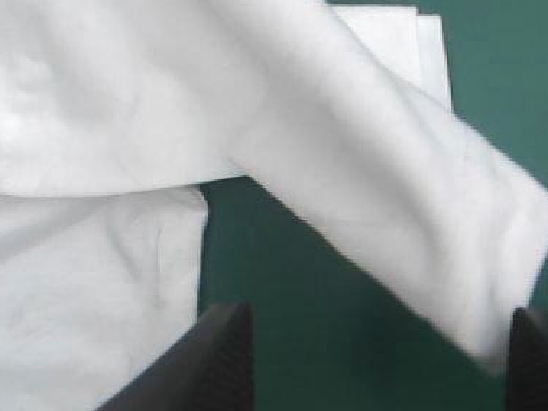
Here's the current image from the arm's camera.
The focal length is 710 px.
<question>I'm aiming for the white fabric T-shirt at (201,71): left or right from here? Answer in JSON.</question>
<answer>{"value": "left"}</answer>
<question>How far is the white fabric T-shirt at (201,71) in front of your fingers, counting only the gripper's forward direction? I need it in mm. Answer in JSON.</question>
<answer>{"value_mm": 80}</answer>
